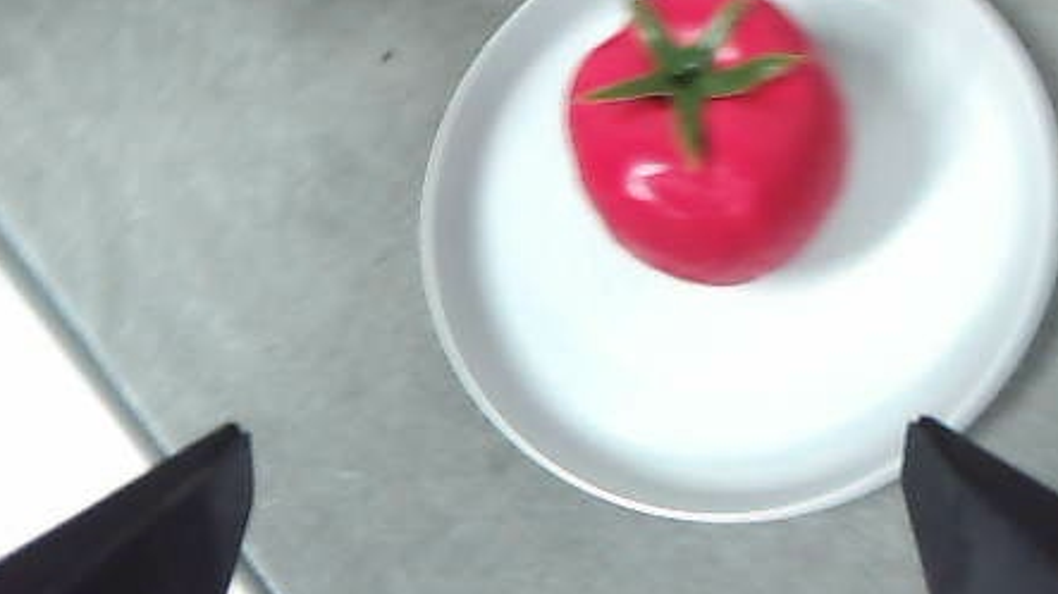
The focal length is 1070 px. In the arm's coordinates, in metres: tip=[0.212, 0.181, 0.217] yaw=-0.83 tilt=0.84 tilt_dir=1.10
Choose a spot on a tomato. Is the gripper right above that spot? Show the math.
Tomato: at (708, 132)
Spot straight below the gripper: (838, 569)
Gap right in the image ≈ -0.014 m
Gap up in the image ≈ 0.102 m
Image right, in the arm's axes = (cos(yaw), sin(yaw)) = (cos(-0.83), sin(-0.83)) = (0.675, -0.738)
Image up, in the arm's axes = (-sin(yaw), cos(yaw)) = (0.738, 0.675)
Move = gap right × image right + gap up × image up = -0.014 × (0.675, -0.738) + 0.102 × (0.738, 0.675) = (0.066, 0.079) m
Target = tip + move = (0.212, 0.181) + (0.066, 0.079) = (0.278, 0.260) m
Distance to move = √(0.066² + 0.079²) = 0.103 m
Lined up (within 0.02 m)? 0.103 ≥ 0.02, so no
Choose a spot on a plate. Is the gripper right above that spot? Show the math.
Plate: at (918, 344)
Spot straight below the gripper: (838, 569)
Gap right in the image ≈ 0.029 m
Gap up in the image ≈ 0.058 m
Image right, in the arm's axes = (cos(yaw), sin(yaw)) = (cos(-0.83), sin(-0.83)) = (0.675, -0.738)
Image up, in the arm's axes = (-sin(yaw), cos(yaw)) = (0.738, 0.675)
Move = gap right × image right + gap up × image up = 0.029 × (0.675, -0.738) + 0.058 × (0.738, 0.675) = (0.062, 0.018) m
Target = tip + move = (0.212, 0.181) + (0.062, 0.018) = (0.274, 0.199) m
Distance to move = √(0.062² + 0.018²) = 0.065 m
Lined up (within 0.02 m)? 0.065 ≥ 0.02, so no
